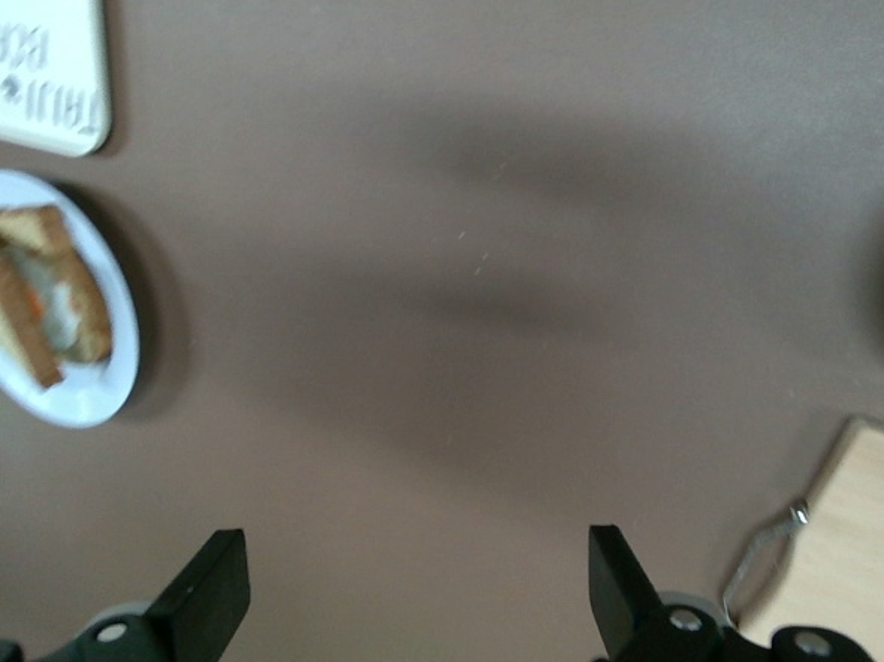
<question>What's the left-right, up-down, front-back correction to get the jaws on the cutting board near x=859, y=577?</question>
<answer>Right by 242 mm; down by 103 mm; forward by 151 mm.</answer>
<question>What's the left-right, up-down, front-back correction to get the jaws on the slice near x=3, y=304?</question>
<answer>Left by 315 mm; up by 46 mm; forward by 260 mm.</answer>
